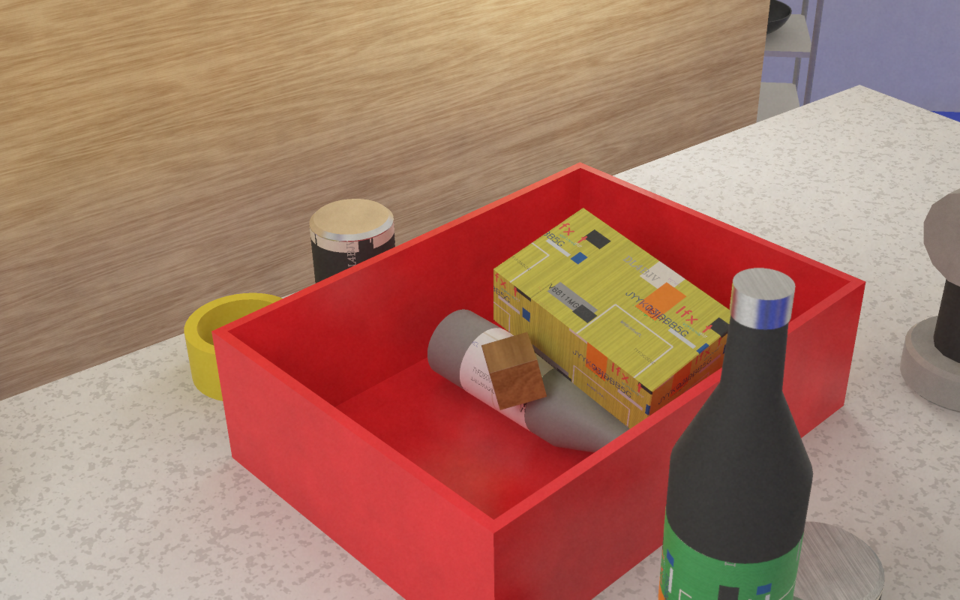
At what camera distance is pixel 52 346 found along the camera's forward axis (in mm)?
1234

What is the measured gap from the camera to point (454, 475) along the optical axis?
0.933 meters

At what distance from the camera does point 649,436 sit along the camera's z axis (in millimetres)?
795

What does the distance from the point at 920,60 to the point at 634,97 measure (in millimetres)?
2471

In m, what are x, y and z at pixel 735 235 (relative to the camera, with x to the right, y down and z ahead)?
(0.212, -0.053, 1.009)

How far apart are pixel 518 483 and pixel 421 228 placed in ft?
1.952

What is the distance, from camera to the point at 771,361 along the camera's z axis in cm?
60.4

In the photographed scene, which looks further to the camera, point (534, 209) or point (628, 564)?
point (534, 209)

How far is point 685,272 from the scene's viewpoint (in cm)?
106.8

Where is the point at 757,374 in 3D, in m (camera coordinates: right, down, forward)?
(0.139, 0.037, 0.607)

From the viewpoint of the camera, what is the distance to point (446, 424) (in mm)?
986

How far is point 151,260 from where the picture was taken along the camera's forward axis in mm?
1261

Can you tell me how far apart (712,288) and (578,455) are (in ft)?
0.680

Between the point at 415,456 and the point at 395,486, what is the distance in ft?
0.578

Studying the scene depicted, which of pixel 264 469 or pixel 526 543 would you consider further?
pixel 264 469

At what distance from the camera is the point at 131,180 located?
1.208 meters

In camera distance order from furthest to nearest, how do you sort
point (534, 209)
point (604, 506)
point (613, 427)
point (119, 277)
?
point (119, 277) → point (534, 209) → point (613, 427) → point (604, 506)
